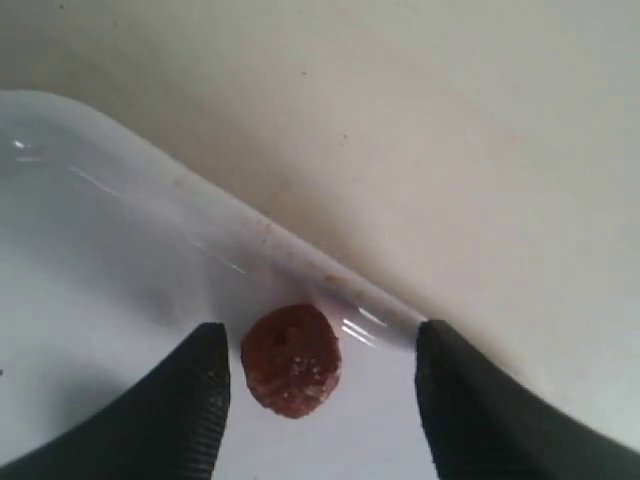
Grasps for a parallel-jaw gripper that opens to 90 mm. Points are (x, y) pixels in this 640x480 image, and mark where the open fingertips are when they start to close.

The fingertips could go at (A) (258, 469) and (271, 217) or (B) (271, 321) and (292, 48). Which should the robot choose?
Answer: A

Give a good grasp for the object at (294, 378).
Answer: [[200, 344], [377, 354]]

